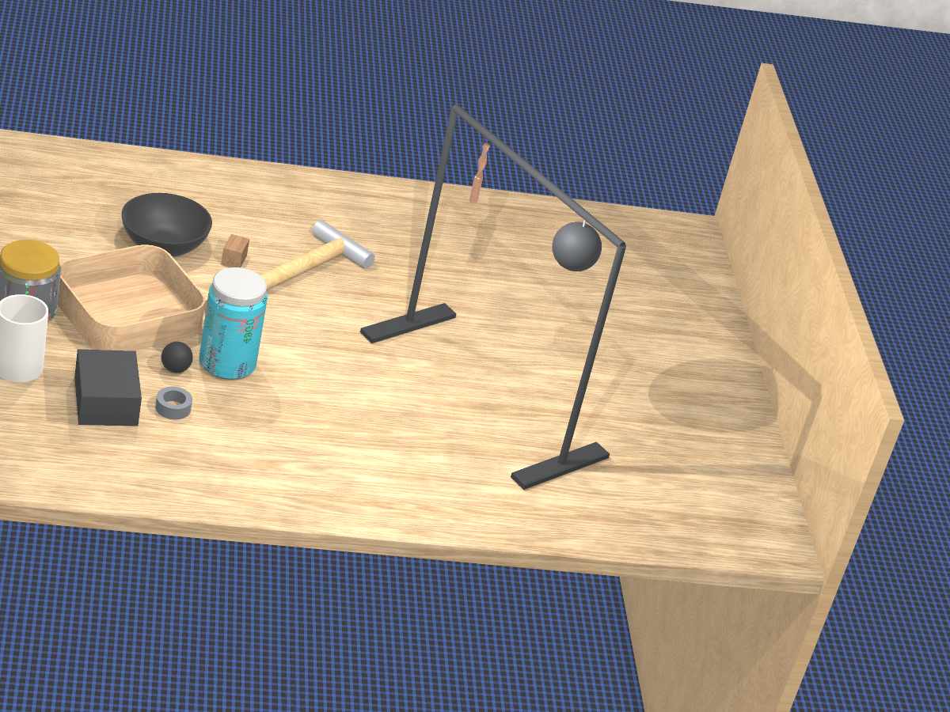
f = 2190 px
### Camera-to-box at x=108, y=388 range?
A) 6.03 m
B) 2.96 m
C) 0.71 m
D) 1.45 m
B

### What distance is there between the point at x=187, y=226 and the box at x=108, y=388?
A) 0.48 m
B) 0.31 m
A

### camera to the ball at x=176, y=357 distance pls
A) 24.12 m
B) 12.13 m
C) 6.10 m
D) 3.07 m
D

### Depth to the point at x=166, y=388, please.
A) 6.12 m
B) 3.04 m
B

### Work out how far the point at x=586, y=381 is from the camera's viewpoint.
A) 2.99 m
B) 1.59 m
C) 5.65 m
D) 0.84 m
A

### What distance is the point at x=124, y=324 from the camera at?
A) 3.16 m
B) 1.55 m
A

